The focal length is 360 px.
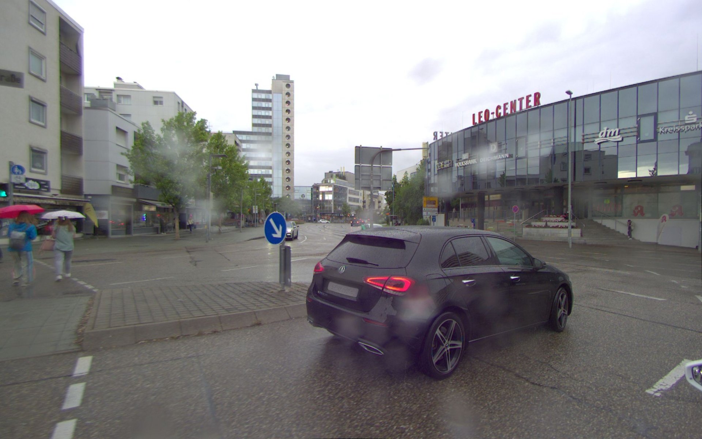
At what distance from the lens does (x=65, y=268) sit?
29.8 ft

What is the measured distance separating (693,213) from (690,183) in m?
2.34

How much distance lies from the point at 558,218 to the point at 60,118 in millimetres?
40819

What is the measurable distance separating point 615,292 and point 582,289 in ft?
2.33

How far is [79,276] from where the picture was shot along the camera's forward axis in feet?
29.2

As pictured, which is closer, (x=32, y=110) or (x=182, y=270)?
(x=182, y=270)

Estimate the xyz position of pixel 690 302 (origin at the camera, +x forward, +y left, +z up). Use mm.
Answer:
(7202, -6748, -1548)

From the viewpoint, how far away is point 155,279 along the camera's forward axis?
8.69 metres

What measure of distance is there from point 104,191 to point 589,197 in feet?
137

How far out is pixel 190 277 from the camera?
29.9ft

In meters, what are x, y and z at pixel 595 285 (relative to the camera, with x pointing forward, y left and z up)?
(9.13, -6.13, -1.55)

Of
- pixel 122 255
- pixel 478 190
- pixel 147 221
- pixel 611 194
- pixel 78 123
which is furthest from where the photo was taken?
pixel 478 190

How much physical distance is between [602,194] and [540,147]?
7.45m

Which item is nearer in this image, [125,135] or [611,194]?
[125,135]

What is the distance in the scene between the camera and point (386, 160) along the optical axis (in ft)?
70.4

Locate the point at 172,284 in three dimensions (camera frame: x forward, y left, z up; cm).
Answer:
(720, 364, -120)

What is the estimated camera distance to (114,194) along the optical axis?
88.5ft

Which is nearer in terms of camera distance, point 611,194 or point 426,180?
point 611,194

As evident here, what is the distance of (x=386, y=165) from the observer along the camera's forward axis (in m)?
21.4

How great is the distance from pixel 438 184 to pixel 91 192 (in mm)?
43553

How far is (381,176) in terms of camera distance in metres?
21.3

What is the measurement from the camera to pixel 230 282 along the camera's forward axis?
6.44 meters

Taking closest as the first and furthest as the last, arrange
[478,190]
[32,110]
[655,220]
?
[32,110]
[655,220]
[478,190]
